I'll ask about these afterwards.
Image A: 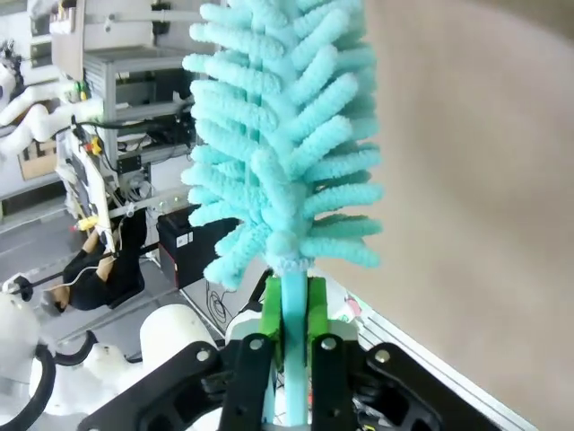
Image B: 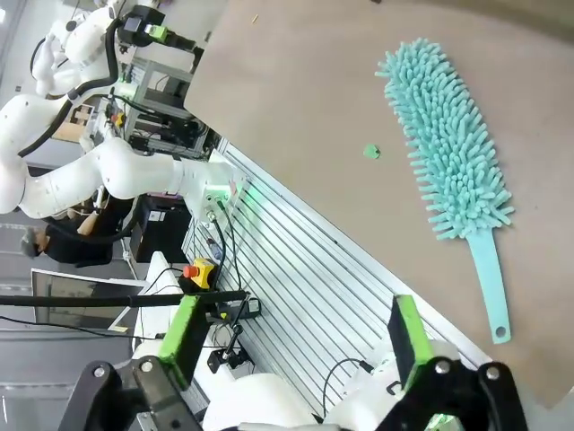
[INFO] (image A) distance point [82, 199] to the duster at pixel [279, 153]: 253cm
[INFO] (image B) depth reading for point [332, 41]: 55cm
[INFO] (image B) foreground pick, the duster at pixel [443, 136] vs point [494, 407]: Point [494, 407]
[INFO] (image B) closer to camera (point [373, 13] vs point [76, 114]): Point [373, 13]
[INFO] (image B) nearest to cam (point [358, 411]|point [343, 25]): Point [358, 411]
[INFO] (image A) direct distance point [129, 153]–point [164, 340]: 156cm
